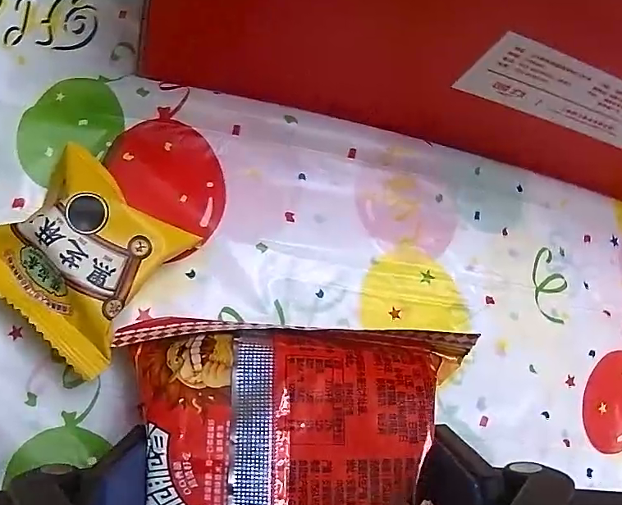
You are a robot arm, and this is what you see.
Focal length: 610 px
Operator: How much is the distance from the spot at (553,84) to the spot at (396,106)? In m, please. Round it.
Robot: Approximately 0.06 meters.
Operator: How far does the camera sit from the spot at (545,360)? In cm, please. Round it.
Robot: Estimated at 22 centimeters.
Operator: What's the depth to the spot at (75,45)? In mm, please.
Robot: It's roughly 199 millimeters from the lens.
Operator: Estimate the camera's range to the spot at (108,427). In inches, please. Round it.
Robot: 6 inches from the camera.
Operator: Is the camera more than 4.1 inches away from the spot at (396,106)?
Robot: yes
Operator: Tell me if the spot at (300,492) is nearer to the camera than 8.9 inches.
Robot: yes
